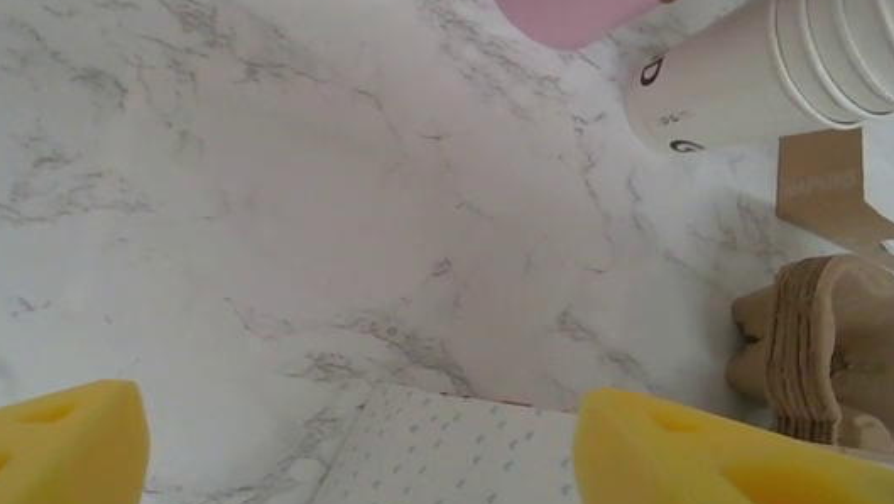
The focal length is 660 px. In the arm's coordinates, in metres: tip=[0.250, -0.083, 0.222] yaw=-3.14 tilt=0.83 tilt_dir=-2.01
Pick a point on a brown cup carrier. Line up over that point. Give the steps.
Brown cup carrier: pixel (818, 359)
Going straight down, the gripper lands at: (155, 376)
Offset right in the image ≈ 0.335 m
Offset up in the image ≈ 0.011 m
Image right, in the arm's axes = (cos(yaw), sin(yaw)) = (cos(-3.14), sin(-3.14)) = (-1.000, -0.002)
Image up, in the arm's axes = (-sin(yaw), cos(yaw)) = (0.002, -1.000)
Move = offset right × image right + offset up × image up = 0.335 × (-1.000, -0.002) + 0.011 × (0.002, -1.000) = (-0.335, -0.012) m
Target = tip + move = (0.250, -0.083) + (-0.335, -0.012) = (-0.085, -0.095) m
Distance to move = √((-0.335)² + (-0.012)²) = 0.335 m
Already lined up (within 0.02 m)? 0.335 ≥ 0.02, so no
